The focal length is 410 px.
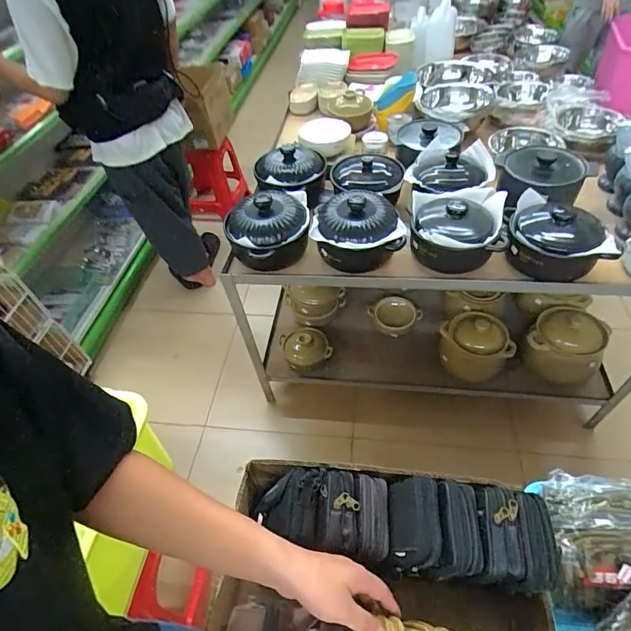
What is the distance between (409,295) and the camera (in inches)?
69.06

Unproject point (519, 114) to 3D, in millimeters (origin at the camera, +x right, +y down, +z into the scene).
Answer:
(780, -769, 1555)

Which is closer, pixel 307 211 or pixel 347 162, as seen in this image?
pixel 307 211

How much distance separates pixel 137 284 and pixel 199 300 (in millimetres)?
331

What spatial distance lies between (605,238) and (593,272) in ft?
0.311

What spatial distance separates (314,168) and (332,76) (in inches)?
26.44

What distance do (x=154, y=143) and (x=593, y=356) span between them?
5.667ft

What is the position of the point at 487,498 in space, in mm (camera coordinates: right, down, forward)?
(225, 240, 531)

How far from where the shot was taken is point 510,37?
2.169 meters

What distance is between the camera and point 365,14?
1863 millimetres

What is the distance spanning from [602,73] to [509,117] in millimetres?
985

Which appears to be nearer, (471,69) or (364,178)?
(364,178)

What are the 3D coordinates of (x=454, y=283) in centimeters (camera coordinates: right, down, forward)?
(36.7, -8.6, 107.1)

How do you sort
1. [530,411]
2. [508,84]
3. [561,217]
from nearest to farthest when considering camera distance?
[561,217], [530,411], [508,84]

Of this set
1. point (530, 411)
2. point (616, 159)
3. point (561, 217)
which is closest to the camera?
point (561, 217)

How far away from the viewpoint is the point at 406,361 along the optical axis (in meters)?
1.597

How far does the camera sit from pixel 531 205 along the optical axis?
43.53 inches

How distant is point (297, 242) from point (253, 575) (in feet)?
2.616

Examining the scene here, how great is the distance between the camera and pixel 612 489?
58.6 centimetres

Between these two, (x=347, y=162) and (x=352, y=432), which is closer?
(x=347, y=162)

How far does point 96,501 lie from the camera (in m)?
0.439

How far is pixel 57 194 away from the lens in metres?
2.069

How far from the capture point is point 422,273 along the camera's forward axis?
44.28 inches
